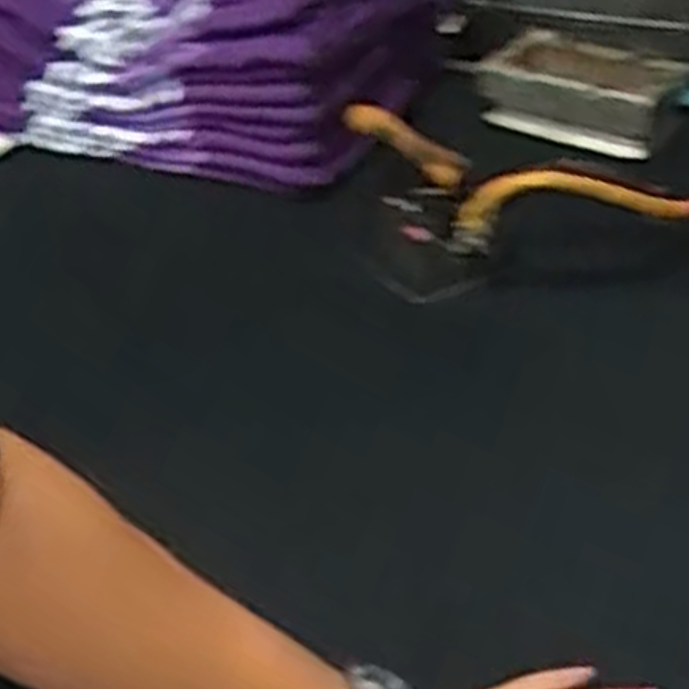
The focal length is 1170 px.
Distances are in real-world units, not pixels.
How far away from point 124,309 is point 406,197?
1.174ft

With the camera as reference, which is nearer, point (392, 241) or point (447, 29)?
point (392, 241)

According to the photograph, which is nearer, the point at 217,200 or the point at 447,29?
the point at 217,200

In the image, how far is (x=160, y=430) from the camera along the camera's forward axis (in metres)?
1.259

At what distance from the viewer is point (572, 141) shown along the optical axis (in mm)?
1280

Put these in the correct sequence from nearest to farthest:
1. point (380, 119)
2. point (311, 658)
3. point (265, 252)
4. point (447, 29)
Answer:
point (311, 658), point (380, 119), point (265, 252), point (447, 29)

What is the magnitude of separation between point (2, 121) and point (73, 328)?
24.4 cm

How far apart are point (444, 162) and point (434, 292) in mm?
131

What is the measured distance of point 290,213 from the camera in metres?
1.170

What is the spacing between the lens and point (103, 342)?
126.9 centimetres

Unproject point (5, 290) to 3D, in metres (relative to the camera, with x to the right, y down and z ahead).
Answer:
(-0.366, -0.059, 1.295)

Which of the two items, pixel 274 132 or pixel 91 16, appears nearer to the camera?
pixel 274 132

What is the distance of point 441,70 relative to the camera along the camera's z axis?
133.6 centimetres

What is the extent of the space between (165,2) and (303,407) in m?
0.478

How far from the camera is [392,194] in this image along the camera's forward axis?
1.092 meters

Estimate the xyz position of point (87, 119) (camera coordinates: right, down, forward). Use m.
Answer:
(-0.277, -0.243, 1.275)

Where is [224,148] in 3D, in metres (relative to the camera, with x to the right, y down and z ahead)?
(-0.124, -0.202, 1.205)

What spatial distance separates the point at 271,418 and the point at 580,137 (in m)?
0.455

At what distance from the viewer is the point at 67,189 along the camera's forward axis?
1.286 m

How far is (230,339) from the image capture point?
1215mm

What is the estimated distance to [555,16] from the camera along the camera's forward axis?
167.8 centimetres

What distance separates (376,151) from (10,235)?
1.462 feet

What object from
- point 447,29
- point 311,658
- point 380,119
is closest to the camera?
point 311,658
